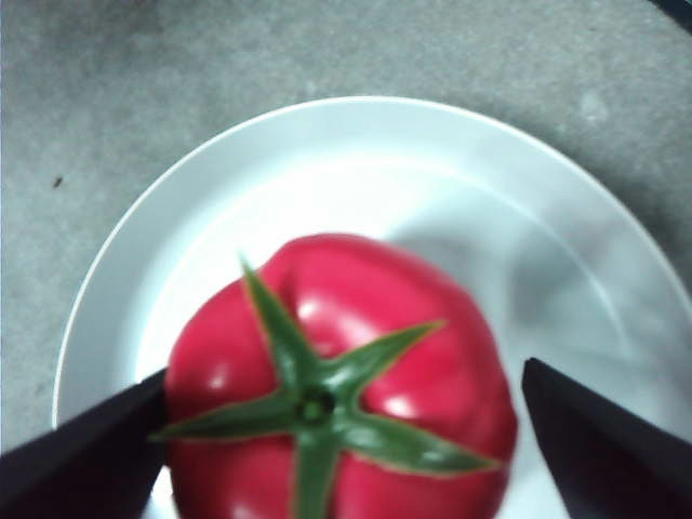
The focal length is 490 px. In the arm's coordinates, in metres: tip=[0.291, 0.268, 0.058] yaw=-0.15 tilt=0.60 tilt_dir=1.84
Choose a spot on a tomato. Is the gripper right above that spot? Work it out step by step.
Tomato: at (354, 291)
Where the gripper would land: (358, 375)
Error right in the picture ≈ 0.008 m
Error up in the picture ≈ 0.017 m
Picture right, in the arm's axes = (cos(yaw), sin(yaw)) = (cos(-0.15), sin(-0.15)) = (0.989, -0.149)
Picture up, in the arm's axes = (-sin(yaw), cos(yaw)) = (0.149, 0.989)
Move = error right × picture right + error up × picture up = 0.008 × (0.989, -0.149) + 0.017 × (0.149, 0.989) = (0.010, 0.016) m
Goal = tip + move = (0.291, 0.268) + (0.010, 0.016) = (0.301, 0.284) m
Distance to move = √(0.010² + 0.016²) = 0.019 m
Lined up (within 0.02 m)? 0.019 < 0.02, so yes
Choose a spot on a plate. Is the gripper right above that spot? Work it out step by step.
Plate: at (577, 292)
Where the gripper would land: (358, 375)
Error right in the picture ≈ 0.056 m
Error up in the picture ≈ 0.023 m
Picture right, in the arm's axes = (cos(yaw), sin(yaw)) = (cos(-0.15), sin(-0.15)) = (0.989, -0.149)
Picture up, in the arm's axes = (-sin(yaw), cos(yaw)) = (0.149, 0.989)
Move = error right × picture right + error up × picture up = 0.056 × (0.989, -0.149) + 0.023 × (0.149, 0.989) = (0.059, 0.014) m
Goal = tip + move = (0.291, 0.268) + (0.059, 0.014) = (0.350, 0.282) m
Distance to move = √(0.059² + 0.014²) = 0.061 m
Lined up (within 0.02 m)? 0.061 ≥ 0.02, so no
